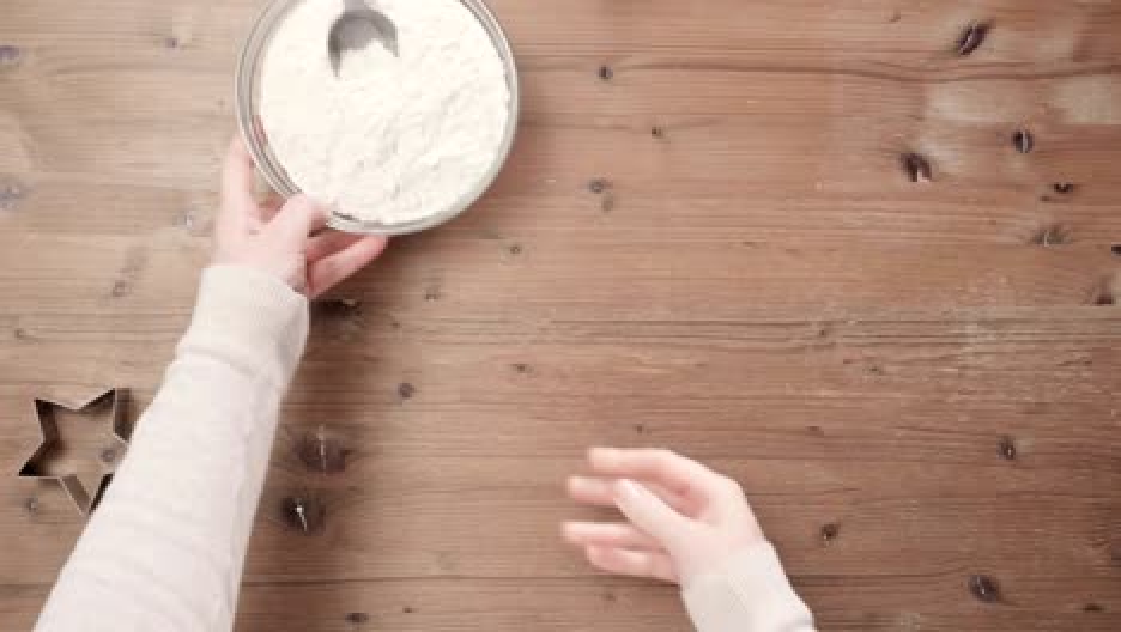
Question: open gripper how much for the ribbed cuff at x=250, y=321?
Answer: 8.2 centimetres

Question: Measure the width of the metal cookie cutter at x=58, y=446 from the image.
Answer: 8.0 centimetres

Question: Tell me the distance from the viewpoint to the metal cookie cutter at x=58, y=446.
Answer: 116.5 centimetres

